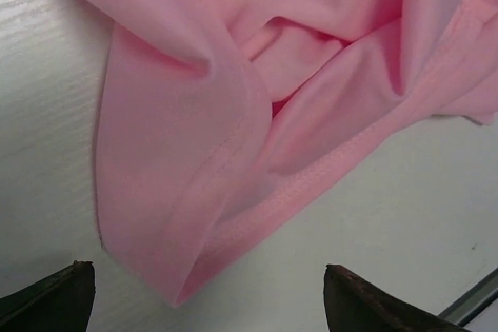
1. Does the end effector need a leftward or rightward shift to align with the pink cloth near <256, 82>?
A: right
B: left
A
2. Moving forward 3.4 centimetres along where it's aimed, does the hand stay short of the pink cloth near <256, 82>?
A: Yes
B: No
A
